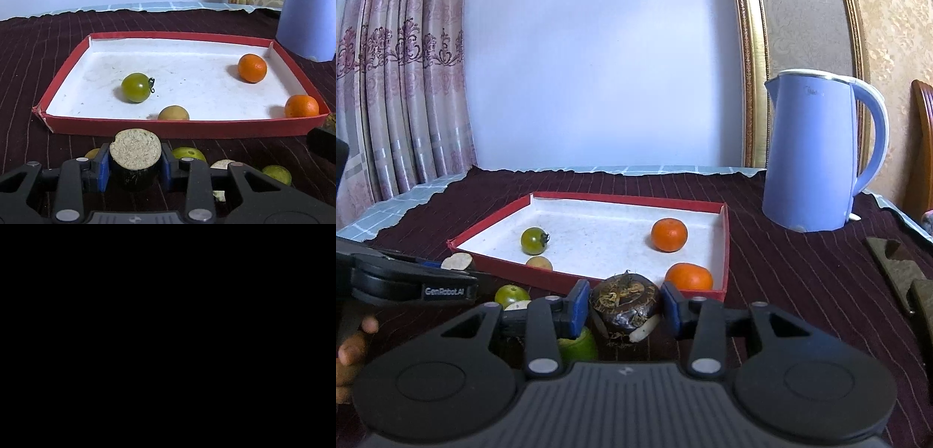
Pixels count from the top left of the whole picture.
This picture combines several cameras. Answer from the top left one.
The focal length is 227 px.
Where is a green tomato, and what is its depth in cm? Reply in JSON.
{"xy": [136, 87], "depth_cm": 24.7}
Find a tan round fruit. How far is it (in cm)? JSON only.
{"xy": [173, 113], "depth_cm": 21.0}
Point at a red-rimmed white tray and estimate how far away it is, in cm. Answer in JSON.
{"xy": [106, 123], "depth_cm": 20.1}
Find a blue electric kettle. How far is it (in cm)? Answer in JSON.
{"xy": [317, 2], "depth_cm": 28.4}
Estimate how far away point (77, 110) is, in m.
0.254
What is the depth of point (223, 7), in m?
0.601
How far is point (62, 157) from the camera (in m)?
0.204
